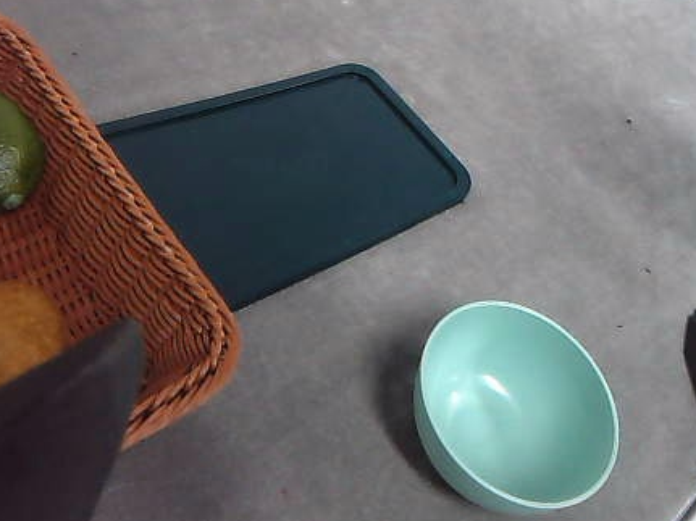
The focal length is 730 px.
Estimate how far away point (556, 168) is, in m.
0.651
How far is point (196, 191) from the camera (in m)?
0.489
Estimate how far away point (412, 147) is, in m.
0.596
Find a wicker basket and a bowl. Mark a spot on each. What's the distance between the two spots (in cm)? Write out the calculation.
Wicker basket: at (88, 237), depth ≈ 40.8 cm
Bowl: at (514, 408), depth ≈ 45.4 cm
Offset across the image ≈ 26.6 cm
Depth offset = 45.4 − 40.8 = 4.6 cm
Distance = √(offset across the image² + depth offset²) = √(26.6² + 4.6²) = 27.0 cm
